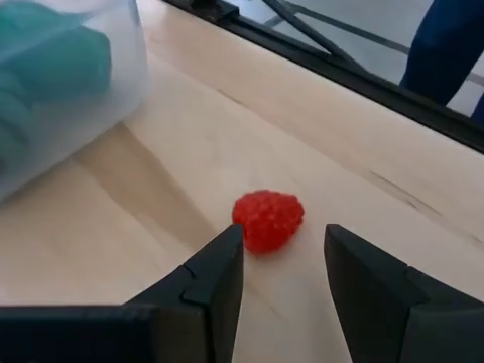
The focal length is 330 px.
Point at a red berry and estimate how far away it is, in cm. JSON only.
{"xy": [268, 211], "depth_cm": 12.1}
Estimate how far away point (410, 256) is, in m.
0.128
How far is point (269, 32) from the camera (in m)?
0.223
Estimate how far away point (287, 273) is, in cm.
12.5
